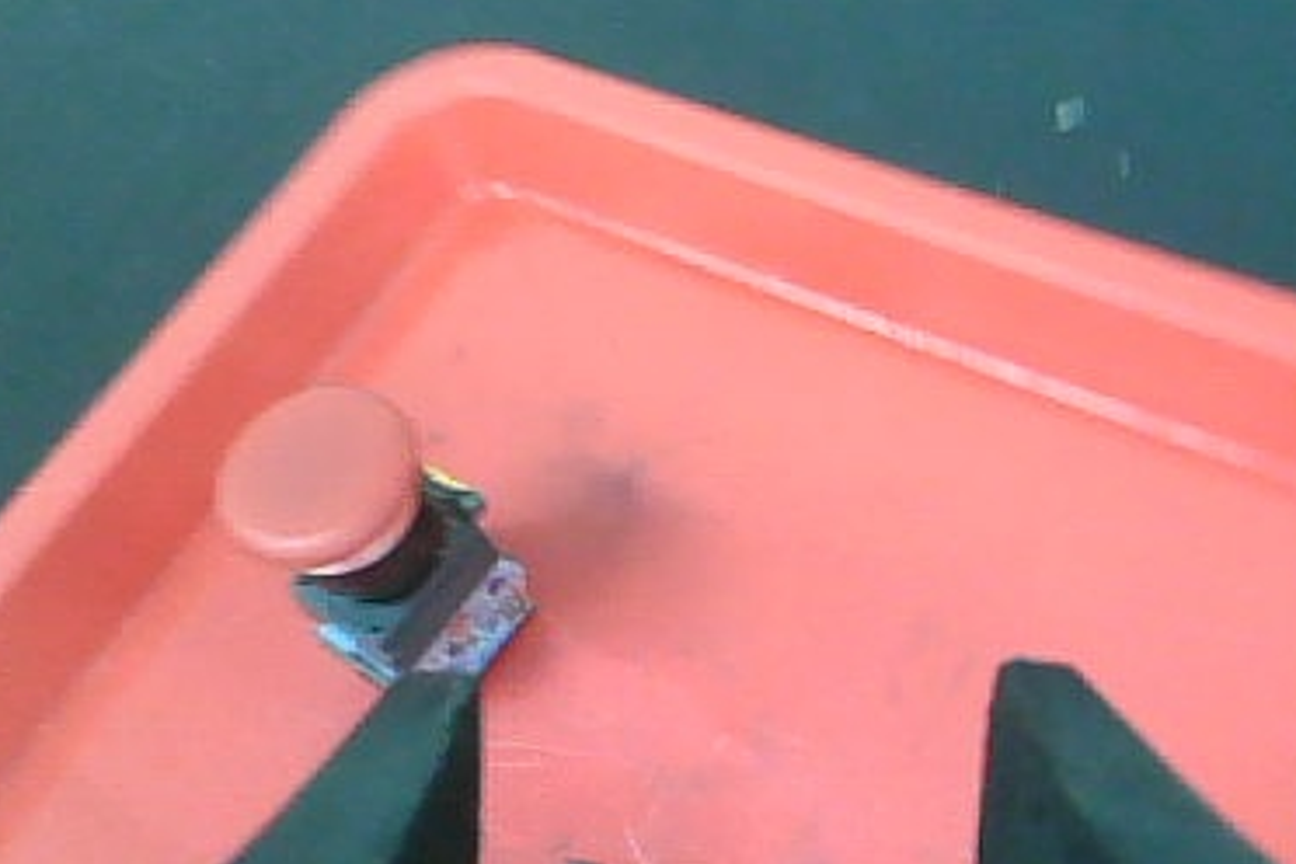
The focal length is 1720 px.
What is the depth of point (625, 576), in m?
0.382
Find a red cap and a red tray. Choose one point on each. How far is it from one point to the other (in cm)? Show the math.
Red cap: at (322, 489), depth ≈ 31.6 cm
Red tray: at (830, 430), depth ≈ 39.5 cm
Gap across the image ≈ 9.8 cm
Depth gap = 39.5 − 31.6 = 7.9 cm
Distance = √(gap across the image² + depth gap²) = √(9.8² + 7.9²) = 12.6 cm
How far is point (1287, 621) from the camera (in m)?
0.352
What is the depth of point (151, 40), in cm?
51.6
